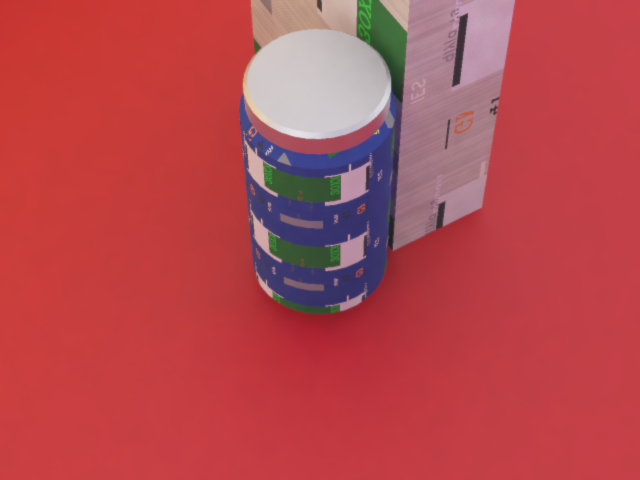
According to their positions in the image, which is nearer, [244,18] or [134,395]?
[134,395]

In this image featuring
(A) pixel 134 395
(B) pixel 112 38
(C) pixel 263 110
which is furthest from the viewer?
(B) pixel 112 38

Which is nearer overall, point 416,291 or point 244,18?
point 416,291

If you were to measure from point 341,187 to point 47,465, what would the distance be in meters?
0.209

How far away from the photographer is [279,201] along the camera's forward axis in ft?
2.000

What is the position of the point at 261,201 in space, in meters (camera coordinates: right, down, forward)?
(-0.029, -0.019, 0.622)

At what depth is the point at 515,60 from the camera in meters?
0.801

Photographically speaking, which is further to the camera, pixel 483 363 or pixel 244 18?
pixel 244 18

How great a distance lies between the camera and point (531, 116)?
0.773 metres

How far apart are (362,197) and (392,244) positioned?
0.342ft

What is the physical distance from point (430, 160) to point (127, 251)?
183 mm

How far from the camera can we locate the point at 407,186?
671mm

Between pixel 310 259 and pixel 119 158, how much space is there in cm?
17.4

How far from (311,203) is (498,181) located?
0.180 meters

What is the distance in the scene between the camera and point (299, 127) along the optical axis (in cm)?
57.0

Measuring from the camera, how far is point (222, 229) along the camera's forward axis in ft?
2.379

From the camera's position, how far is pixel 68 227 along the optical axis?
727 mm

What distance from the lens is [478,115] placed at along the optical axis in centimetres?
65.6

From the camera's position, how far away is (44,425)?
65.2 cm

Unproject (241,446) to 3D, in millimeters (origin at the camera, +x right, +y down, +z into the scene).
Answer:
(-40, 106, 644)

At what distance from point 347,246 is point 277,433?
104 millimetres

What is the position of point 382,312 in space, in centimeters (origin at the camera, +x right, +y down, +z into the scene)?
(3.4, 4.0, 69.1)

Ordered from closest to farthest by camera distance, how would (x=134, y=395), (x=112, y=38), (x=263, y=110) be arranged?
1. (x=263, y=110)
2. (x=134, y=395)
3. (x=112, y=38)
